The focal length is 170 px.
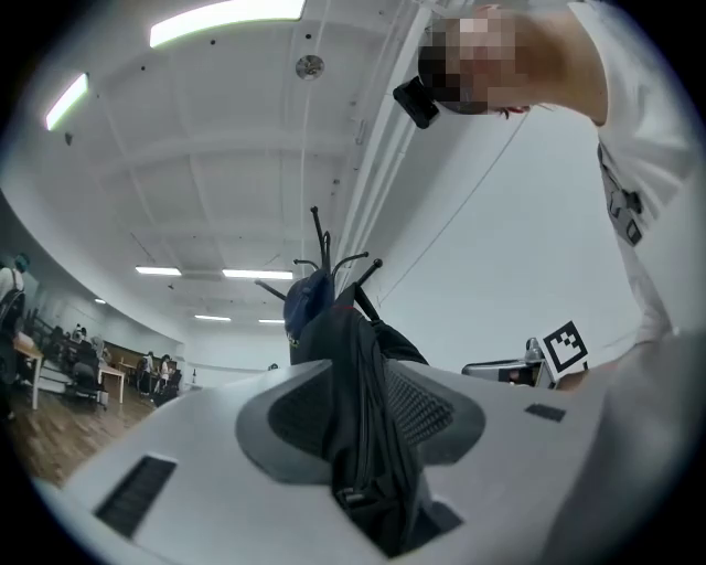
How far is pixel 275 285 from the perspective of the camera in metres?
3.963

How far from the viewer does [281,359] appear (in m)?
4.597

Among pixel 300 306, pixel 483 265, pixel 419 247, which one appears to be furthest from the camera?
pixel 419 247

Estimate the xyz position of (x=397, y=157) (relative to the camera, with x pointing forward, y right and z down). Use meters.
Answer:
(1.193, 0.346, -1.043)

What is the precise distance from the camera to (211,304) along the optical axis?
13.828 feet

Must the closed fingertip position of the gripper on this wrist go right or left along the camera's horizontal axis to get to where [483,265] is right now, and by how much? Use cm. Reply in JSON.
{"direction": "right", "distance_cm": 78.4}

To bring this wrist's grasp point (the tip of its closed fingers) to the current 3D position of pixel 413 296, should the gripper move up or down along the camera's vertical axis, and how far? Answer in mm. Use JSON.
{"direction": "down", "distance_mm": 99}

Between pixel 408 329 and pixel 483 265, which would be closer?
pixel 483 265

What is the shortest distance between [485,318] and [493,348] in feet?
0.612

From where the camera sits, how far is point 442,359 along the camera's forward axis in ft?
3.805

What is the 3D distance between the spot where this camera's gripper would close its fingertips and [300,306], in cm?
26.6

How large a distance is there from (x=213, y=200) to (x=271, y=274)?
1.615 m

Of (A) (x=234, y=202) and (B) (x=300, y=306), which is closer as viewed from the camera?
(B) (x=300, y=306)

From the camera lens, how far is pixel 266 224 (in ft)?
8.761

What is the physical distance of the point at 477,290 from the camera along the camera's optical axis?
3.068 ft

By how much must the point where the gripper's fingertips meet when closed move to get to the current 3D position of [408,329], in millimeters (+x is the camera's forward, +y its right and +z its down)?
(1526, 529, 446)

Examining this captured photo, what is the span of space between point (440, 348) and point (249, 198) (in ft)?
10.421

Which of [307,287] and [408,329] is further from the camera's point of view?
[408,329]

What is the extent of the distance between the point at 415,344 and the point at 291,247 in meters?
2.817

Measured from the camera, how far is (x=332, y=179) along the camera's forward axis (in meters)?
2.260

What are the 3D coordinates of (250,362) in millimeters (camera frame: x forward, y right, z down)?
(4240, -3177, 2464)

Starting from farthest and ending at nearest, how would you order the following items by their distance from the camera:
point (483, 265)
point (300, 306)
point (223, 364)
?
point (223, 364), point (483, 265), point (300, 306)

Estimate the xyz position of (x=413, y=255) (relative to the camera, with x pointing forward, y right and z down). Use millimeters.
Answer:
(1619, 570, -257)

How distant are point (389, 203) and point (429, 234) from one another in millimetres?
961

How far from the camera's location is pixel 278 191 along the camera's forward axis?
7.380ft

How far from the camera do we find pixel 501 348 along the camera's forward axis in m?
0.738

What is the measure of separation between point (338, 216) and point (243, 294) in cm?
344.9
